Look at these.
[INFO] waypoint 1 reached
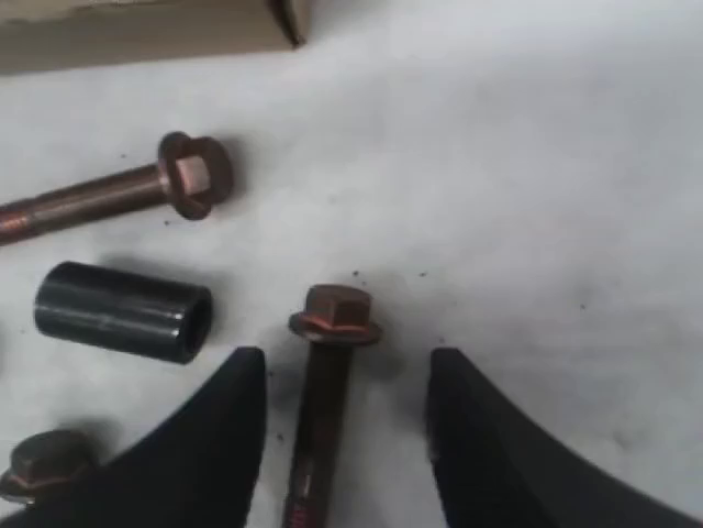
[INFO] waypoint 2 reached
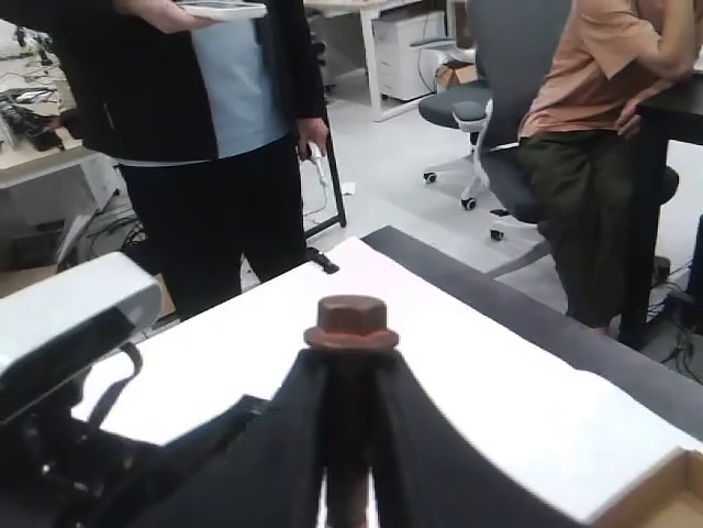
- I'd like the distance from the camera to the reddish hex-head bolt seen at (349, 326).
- 0.111 m.
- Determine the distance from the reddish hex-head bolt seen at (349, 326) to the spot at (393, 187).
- 2.587 m.
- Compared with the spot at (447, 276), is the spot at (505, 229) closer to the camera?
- No.
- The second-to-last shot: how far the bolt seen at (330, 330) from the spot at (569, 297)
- 0.053 m.
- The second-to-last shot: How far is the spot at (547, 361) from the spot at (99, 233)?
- 0.108 m.
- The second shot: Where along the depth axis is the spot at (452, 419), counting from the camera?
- 0.547 m.
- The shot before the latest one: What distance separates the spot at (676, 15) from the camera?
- 0.115 m.
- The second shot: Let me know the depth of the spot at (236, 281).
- 1.216 m.
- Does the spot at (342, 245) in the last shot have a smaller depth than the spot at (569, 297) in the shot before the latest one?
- No.
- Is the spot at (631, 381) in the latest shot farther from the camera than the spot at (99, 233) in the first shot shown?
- Yes.
